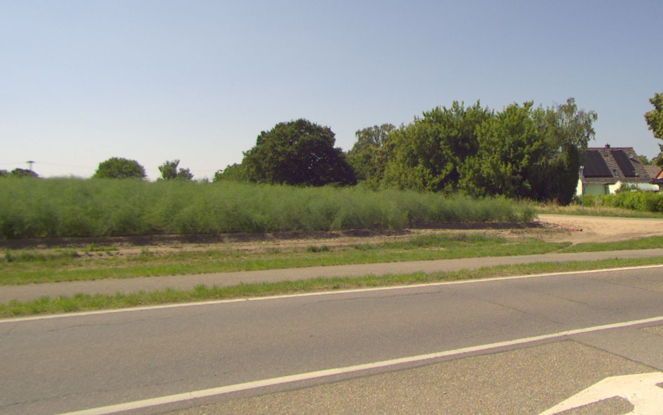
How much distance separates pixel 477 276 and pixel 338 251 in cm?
824

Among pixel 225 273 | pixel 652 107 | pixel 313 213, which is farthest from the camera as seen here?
pixel 652 107

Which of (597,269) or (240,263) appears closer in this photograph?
(597,269)

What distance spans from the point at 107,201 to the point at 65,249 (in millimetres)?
4384

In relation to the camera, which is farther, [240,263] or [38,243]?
[38,243]

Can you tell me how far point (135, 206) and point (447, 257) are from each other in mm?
11125

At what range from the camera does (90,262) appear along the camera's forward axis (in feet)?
46.8

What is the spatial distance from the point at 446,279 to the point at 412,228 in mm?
12852

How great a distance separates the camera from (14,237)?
631 inches

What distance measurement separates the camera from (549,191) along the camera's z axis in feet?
188

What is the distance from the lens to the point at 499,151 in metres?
57.9

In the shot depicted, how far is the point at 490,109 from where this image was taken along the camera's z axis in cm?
6826

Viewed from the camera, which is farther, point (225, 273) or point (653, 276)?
point (225, 273)

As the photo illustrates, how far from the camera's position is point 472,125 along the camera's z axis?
64.5 meters

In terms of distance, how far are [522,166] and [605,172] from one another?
2593 cm

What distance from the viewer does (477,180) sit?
194 ft

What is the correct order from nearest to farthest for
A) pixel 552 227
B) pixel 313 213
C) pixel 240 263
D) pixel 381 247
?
pixel 240 263
pixel 381 247
pixel 313 213
pixel 552 227

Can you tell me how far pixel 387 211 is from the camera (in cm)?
2056

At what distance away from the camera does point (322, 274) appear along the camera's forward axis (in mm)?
11141

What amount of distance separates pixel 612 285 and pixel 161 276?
8.81 metres

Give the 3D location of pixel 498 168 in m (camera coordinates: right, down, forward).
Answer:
(18.44, -4.06, 56.56)

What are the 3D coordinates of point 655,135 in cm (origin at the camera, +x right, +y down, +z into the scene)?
(1856, -396, 2839)

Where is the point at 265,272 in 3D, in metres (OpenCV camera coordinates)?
(-1.41, 1.36, 11.71)
